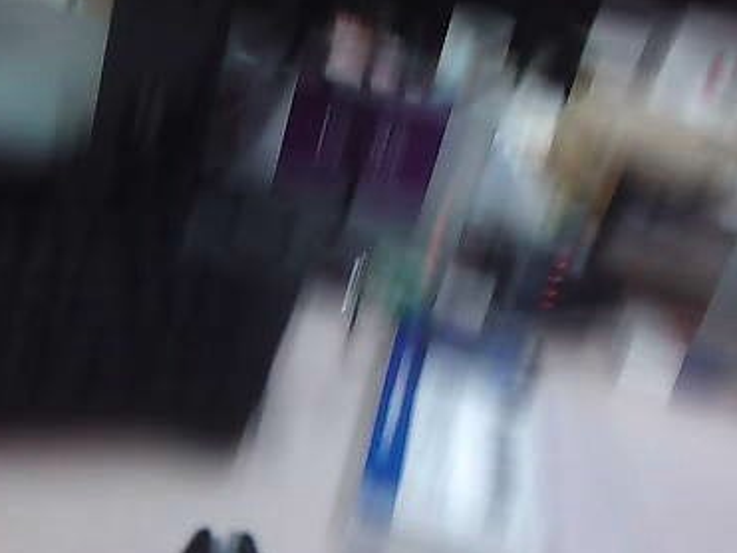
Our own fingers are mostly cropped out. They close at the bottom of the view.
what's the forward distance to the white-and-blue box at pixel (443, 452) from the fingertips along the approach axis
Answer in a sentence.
Along the tool axis, the white-and-blue box at pixel (443, 452) sits beyond the tool tip by 30.9 cm.
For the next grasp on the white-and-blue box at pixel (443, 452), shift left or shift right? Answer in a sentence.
Measured against the claw, the white-and-blue box at pixel (443, 452) lies right.
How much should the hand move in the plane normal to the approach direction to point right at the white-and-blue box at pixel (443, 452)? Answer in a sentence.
Move the gripper 8.1 cm to the right and 29.9 cm down.
